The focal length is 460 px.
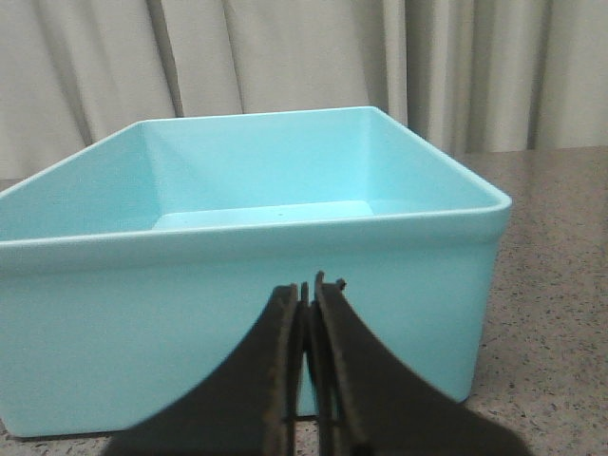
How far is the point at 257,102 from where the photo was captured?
67.6cm

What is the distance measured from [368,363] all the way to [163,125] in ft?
1.434

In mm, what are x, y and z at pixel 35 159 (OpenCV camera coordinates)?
(-395, -70, 690)

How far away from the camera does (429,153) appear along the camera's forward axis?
28.1 cm

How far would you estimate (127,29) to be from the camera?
0.621m

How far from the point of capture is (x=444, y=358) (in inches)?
8.24

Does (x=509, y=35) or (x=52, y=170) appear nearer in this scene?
(x=52, y=170)

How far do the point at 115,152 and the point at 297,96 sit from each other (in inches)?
12.93

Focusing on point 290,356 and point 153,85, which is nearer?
point 290,356

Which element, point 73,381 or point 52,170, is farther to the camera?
point 52,170

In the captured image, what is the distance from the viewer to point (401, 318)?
0.652ft

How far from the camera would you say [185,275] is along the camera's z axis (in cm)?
18.5

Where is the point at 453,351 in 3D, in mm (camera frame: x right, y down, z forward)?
(66, 64, 208)

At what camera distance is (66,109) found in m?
0.665

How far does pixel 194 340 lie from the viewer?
0.651ft

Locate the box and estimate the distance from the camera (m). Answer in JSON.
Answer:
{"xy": [237, 323], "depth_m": 0.196}

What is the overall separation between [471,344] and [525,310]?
105 mm

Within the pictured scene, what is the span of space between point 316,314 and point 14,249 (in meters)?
0.133
